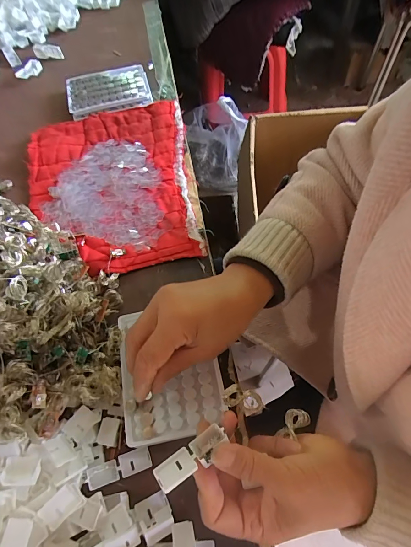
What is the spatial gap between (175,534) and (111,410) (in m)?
0.123

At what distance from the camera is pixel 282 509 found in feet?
0.651

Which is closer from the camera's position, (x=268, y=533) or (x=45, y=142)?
(x=268, y=533)

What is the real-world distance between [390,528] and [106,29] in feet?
2.957

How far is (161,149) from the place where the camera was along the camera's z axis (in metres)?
0.492

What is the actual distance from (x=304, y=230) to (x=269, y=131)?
2.183 feet

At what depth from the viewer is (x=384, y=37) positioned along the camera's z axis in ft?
4.910

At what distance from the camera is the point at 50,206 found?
0.449m

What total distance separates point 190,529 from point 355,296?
8.84 inches

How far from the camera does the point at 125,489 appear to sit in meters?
0.266

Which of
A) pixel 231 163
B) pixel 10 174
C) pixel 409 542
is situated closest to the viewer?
pixel 409 542

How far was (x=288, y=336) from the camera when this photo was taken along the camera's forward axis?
16.63 inches

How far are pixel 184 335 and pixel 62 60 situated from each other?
67.0 centimetres

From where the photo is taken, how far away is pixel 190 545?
223 millimetres

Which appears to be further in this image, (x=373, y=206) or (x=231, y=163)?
(x=231, y=163)

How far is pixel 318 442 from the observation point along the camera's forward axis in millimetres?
235

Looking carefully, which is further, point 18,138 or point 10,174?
point 18,138

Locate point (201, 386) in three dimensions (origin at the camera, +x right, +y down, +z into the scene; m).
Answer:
(-0.003, 0.109, 0.291)

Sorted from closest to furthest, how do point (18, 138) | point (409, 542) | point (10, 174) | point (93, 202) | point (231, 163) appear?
point (409, 542), point (93, 202), point (10, 174), point (18, 138), point (231, 163)

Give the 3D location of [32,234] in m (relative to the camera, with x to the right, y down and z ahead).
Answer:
(-0.203, -0.042, 0.391)

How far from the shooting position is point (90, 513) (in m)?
0.243

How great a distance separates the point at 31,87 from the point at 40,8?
0.724 feet

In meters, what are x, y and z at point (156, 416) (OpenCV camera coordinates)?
(-0.044, 0.134, 0.280)
